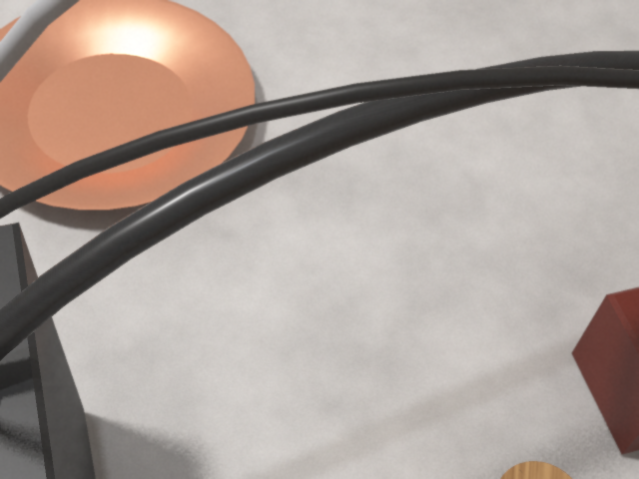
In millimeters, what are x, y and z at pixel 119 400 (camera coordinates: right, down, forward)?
(-90, 73, 422)

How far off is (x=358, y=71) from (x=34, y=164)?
0.193 m

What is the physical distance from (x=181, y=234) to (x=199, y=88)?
0.314ft

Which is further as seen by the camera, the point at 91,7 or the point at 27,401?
the point at 91,7

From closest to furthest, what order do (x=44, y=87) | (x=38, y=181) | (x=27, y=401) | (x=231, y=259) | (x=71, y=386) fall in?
(x=38, y=181) → (x=27, y=401) → (x=71, y=386) → (x=231, y=259) → (x=44, y=87)

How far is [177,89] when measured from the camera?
52.7 centimetres

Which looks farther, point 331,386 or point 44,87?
point 44,87

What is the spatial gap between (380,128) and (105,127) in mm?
286

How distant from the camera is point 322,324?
0.451m

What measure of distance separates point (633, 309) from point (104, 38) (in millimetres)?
330

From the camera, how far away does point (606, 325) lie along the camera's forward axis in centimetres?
40.9

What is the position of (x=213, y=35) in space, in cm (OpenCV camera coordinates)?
(-6.1, -11.7, 53.5)

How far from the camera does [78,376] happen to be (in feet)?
1.402

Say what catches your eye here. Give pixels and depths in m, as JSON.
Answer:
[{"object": "plate", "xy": [119, 99], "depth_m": 0.520}]

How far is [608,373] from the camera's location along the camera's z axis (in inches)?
16.37

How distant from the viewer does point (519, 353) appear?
44.8cm

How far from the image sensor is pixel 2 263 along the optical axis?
0.943 ft

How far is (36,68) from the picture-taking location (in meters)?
0.525
